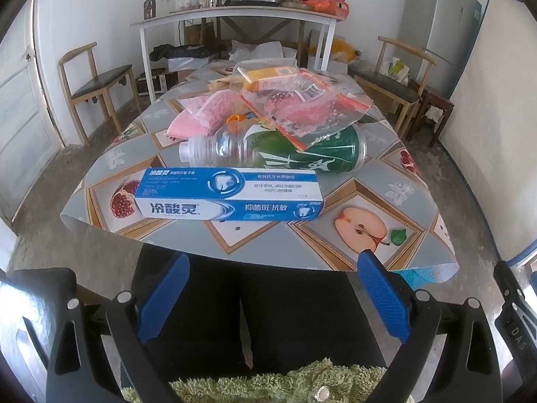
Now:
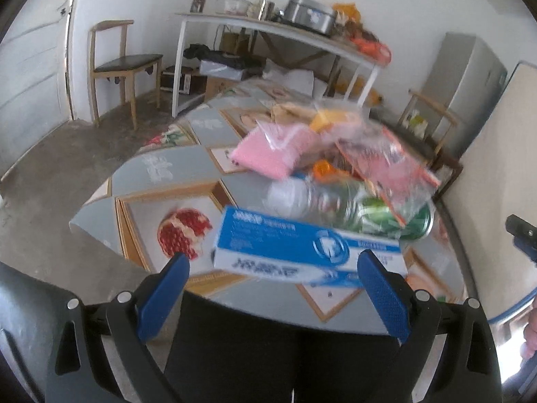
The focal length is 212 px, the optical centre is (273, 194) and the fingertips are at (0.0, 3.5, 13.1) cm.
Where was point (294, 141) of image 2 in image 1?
[210, 106]
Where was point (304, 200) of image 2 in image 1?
[203, 149]
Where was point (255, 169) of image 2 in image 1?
[185, 138]
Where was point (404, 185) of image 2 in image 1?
[316, 115]
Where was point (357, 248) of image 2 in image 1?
[256, 181]
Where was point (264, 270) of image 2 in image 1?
[172, 211]
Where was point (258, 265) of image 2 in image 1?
[165, 206]
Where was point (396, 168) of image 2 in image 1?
[311, 102]
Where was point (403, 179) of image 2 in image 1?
[316, 110]
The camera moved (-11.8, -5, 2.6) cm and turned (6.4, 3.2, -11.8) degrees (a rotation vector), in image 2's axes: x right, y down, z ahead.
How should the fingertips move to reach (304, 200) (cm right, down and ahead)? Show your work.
In image 1: (203, 149)
Lens distortion: small
Corrected for the turn = (203, 149) rotated by (-6.4, -3.2, 11.8) degrees = (200, 158)
Shift in x = 200 - 304 = -104 px
Pixels from centre = 200 - 273 = -73 px
Depth = (focal length * move right - pixels from centre * move ahead) / shift = (212 * (-11.8) - (-73) * 2.6) / (-104) = (-2501.6 - (-189.8)) / (-104) = -2311.8 / (-104) = 22.2 cm
Right of the camera = (x - centre x) * depth / focal length = (304 - 273) * 22.2 / 212 = 3.2 cm
Down from the camera = (y - centre y) * depth / focal length = (200 - 194) * 22.2 / 212 = 0.6 cm
From the fingertips = (right, down, depth) - fingertips = (3.2, 0.6, 22.2) - (0.0, 3.5, 13.1) = (3.2, -2.9, 9.1) cm
If I closed now, would that point be between the fingertips? no
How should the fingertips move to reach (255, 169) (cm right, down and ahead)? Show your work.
In image 1: (185, 138)
Lens distortion: too large to triangulate
Estimated depth ~ 28.9 cm
Right of the camera = (x - centre x) * depth / focal length = (255 - 273) * 28.9 / 212 = -2.5 cm
Down from the camera = (y - centre y) * depth / focal length = (169 - 194) * 28.9 / 212 = -3.4 cm
From the fingertips = (right, down, depth) - fingertips = (-2.5, -3.4, 28.9) - (0.0, 3.5, 13.1) = (-2.5, -6.9, 15.8) cm
If I closed now, would that point be between the fingertips? no
